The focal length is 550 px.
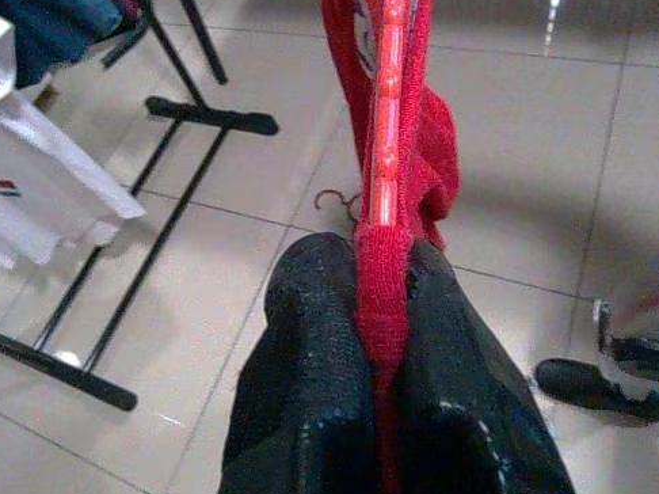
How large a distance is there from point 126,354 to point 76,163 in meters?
0.396

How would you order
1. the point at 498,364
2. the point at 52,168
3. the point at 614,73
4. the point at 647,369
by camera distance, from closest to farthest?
the point at 498,364 < the point at 647,369 < the point at 52,168 < the point at 614,73

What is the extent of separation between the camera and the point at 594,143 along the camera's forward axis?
1082 mm

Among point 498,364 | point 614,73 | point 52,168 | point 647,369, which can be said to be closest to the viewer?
point 498,364

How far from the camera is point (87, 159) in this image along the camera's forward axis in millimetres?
838

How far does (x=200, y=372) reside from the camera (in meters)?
0.999

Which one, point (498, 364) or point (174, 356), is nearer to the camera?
point (498, 364)

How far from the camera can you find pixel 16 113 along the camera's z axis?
2.377ft

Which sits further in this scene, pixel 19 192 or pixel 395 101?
pixel 19 192

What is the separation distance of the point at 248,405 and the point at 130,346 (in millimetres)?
1064

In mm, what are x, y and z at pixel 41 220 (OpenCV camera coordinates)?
(-479, -44, 898)

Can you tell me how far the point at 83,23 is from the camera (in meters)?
0.780

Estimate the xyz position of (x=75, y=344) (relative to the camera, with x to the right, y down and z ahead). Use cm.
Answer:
(-50.1, 19.1, 107.8)

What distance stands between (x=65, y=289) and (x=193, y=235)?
29.3 cm

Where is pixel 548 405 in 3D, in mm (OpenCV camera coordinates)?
(344, 248, 884)

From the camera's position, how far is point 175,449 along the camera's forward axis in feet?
3.112

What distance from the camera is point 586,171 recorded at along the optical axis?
41.70 inches

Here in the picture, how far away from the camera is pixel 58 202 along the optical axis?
869mm

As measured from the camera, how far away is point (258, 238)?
3.656ft

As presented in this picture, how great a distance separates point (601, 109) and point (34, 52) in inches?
41.21

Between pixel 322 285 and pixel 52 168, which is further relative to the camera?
pixel 52 168

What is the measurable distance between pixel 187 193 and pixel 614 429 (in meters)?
0.902

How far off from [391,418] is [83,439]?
3.515 ft
